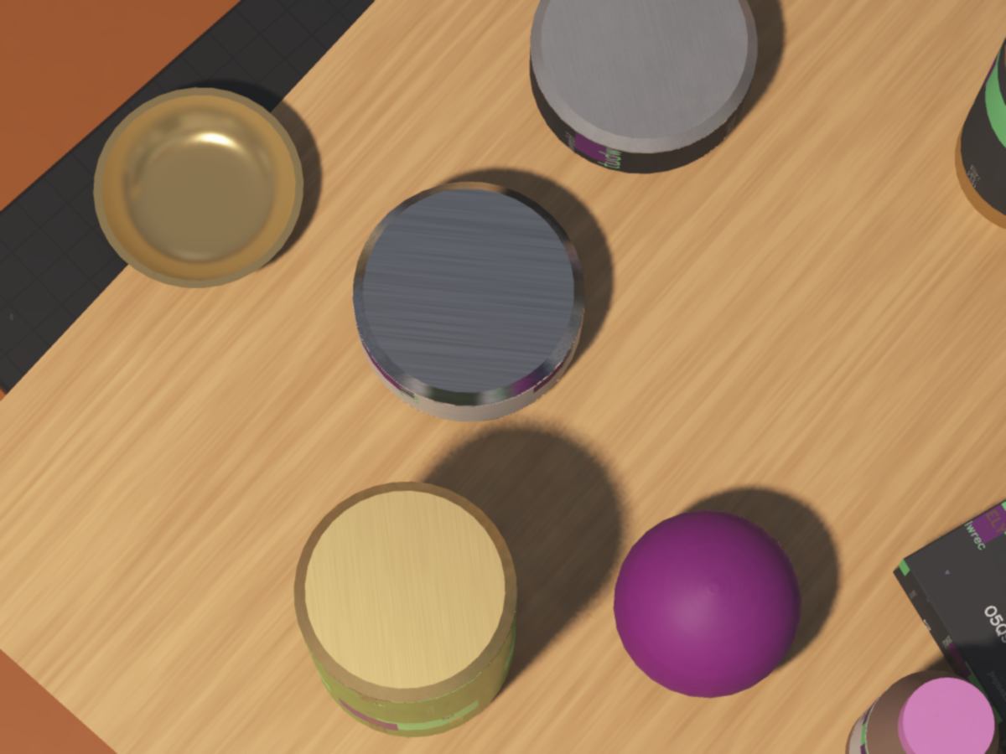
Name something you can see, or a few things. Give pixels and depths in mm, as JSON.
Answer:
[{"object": "can", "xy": [469, 301], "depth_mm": 1074}, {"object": "ball", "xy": [707, 603], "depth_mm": 1017}]

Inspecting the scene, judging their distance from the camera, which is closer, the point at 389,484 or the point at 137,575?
the point at 389,484

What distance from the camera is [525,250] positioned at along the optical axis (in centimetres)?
107.8

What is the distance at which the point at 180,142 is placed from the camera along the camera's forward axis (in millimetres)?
1119

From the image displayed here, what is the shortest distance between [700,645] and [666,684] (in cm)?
2.7

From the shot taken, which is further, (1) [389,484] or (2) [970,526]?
(2) [970,526]

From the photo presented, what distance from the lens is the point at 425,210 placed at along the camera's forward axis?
1.082 meters

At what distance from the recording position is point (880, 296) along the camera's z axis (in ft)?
3.645

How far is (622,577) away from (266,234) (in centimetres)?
19.2

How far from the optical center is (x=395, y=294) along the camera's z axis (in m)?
1.074

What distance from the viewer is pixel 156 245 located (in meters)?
1.109

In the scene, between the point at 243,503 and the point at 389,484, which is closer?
the point at 389,484

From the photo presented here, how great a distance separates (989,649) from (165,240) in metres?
0.340

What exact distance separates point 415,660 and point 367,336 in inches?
5.98

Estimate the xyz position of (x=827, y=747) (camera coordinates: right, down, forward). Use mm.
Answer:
(118, 135, 1071)

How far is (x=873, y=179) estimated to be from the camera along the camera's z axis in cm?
112.2

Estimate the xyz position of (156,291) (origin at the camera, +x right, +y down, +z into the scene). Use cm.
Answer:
(-13.0, -3.2, 111.1)

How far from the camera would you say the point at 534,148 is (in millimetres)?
1124
